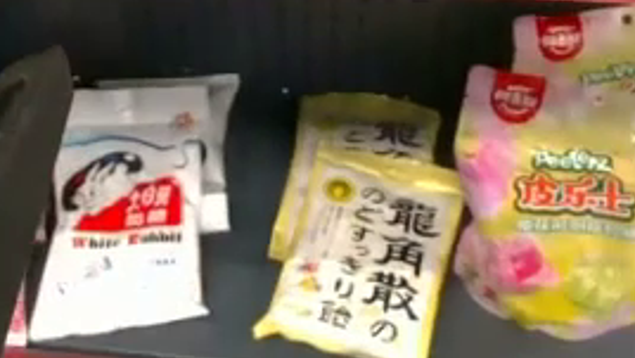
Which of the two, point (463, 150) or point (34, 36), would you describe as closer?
point (463, 150)

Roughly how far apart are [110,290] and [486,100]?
32.8 centimetres

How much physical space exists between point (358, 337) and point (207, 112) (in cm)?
24.1

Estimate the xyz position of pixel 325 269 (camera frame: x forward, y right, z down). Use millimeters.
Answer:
(633, 7, 71)

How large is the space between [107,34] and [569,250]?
0.471 meters

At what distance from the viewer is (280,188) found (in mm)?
719

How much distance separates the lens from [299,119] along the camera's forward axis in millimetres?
762

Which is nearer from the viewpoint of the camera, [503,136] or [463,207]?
[503,136]

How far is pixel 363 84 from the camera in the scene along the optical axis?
2.530ft

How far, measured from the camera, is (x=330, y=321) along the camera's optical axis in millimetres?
611

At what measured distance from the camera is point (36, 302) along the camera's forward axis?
629 millimetres

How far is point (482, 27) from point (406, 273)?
239 millimetres

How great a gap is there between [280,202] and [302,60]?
0.151 meters

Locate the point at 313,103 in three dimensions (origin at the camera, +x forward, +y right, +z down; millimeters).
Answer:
(765, -3, -75)

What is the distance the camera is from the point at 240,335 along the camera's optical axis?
623 mm

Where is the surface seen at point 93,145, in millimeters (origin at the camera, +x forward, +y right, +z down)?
(680, -195, -29)

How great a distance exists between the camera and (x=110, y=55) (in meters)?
0.778

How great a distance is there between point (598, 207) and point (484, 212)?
3.07 inches

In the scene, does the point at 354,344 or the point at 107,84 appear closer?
the point at 354,344

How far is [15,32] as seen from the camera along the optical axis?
764 millimetres

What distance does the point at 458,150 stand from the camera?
557 millimetres
